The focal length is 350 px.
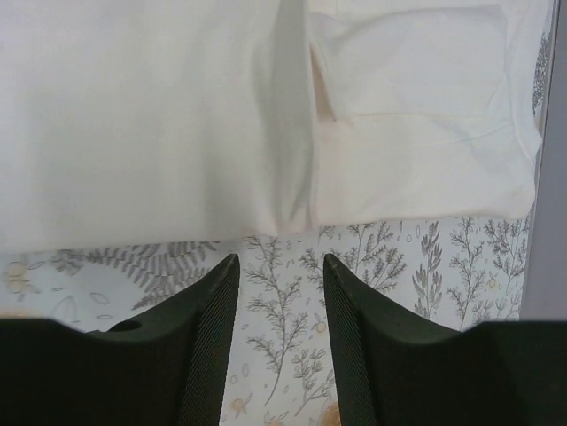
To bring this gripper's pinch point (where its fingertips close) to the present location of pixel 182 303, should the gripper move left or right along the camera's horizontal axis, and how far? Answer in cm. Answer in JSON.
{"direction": "left", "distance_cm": 2.5}

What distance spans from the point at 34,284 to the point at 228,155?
143 mm

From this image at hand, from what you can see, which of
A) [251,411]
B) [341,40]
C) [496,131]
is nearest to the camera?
[341,40]

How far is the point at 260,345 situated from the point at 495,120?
0.297 meters

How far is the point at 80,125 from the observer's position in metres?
0.205

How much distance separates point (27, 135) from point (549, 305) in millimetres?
506

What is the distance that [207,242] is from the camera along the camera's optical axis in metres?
0.245

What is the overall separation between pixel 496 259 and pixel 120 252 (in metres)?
0.355

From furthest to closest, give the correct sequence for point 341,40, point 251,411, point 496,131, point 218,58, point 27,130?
point 496,131, point 251,411, point 341,40, point 218,58, point 27,130

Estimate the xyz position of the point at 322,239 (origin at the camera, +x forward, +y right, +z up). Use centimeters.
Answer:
(27.8, 3.1, -1.8)

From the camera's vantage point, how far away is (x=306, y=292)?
28.1 cm

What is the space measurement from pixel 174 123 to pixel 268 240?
4.14 inches

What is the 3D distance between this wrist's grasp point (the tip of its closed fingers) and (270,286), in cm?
12.4

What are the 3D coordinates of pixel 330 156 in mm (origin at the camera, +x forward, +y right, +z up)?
(270, 36, 47)

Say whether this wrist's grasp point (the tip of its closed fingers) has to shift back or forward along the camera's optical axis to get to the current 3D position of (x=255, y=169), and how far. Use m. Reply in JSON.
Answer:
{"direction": "forward", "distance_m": 0.097}

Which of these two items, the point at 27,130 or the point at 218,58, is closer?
the point at 27,130

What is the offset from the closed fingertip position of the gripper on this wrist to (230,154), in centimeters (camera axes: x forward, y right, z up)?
(9.0, -3.5, 6.2)

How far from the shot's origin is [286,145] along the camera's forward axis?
9.71 inches

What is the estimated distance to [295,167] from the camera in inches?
9.80

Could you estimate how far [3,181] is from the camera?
196 mm

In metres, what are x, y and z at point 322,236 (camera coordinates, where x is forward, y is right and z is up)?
(0.278, 0.030, -0.016)

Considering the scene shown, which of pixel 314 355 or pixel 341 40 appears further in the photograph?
pixel 314 355

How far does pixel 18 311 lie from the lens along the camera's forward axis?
208mm

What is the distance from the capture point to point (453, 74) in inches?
11.85

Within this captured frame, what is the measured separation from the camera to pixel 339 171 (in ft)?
0.901

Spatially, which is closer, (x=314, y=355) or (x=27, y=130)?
(x=27, y=130)

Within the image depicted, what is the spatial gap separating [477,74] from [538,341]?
0.347 m
